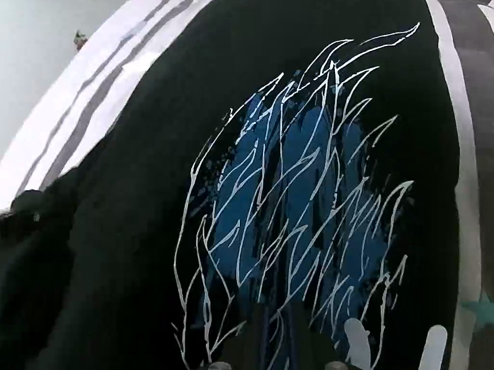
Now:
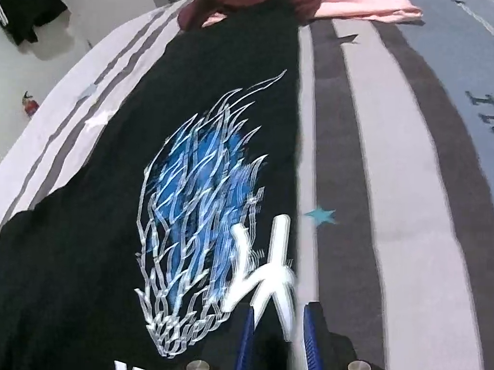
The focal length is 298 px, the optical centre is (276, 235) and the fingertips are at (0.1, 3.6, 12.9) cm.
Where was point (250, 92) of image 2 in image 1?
[369, 48]
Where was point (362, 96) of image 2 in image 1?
out of view
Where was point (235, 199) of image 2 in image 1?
[354, 263]
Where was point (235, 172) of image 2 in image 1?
[354, 202]
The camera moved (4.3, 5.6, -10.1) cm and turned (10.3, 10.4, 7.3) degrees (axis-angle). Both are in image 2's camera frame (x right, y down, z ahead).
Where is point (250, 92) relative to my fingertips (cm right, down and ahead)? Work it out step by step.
Same point in image 1: (369, 48)
Lens distortion: too large to triangulate
Estimated depth ≈ 28.0 cm
Right of the camera ≈ -2.7 cm
Down from the camera ≈ -14.7 cm
From the fingertips = (right, down, depth) - fingertips = (-2.7, -14.7, 28.0) - (0.1, 3.6, 12.9) = (-2.8, -18.3, 15.1) cm
Between the fingers? no
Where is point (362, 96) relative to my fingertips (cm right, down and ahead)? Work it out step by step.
Same point in image 1: out of view, so can't triangulate
Estimated depth ≈ 27.0 cm
Right of the camera ≈ 8.7 cm
Down from the camera ≈ -14.1 cm
From the fingertips = (right, down, depth) - fingertips = (8.7, -14.1, 27.0) - (0.1, 3.6, 12.9) = (8.6, -17.7, 14.1) cm
Between the fingers? no
